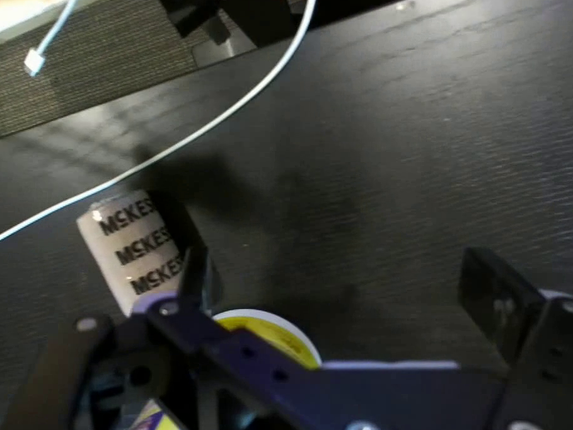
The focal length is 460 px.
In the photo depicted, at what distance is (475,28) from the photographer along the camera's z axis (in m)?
0.29

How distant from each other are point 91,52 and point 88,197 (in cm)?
87.5

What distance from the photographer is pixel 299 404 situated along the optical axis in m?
0.08

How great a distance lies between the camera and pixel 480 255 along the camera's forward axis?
6.11 inches

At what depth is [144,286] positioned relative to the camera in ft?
0.95

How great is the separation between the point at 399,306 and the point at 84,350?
0.869 feet

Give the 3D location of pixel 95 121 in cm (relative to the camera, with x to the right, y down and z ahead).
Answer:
(-13.8, -6.8, 32.6)

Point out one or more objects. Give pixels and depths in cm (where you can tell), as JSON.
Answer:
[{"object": "white cable", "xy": [199, 132]}, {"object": "dark desk", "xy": [382, 149], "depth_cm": 31.1}, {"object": "brown packet", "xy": [130, 246], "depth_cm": 28.8}]

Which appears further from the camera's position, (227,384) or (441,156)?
(441,156)

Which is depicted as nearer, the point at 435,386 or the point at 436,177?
the point at 435,386

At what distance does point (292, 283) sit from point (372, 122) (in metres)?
0.12

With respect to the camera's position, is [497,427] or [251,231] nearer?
[497,427]

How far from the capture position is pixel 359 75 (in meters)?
0.30

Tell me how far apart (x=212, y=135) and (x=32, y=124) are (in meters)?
0.99

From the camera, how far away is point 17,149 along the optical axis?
1.099 ft

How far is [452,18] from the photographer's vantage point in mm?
294

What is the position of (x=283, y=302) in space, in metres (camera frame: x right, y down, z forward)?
(-0.002, 0.064, 0.336)

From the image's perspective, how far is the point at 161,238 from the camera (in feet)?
0.99
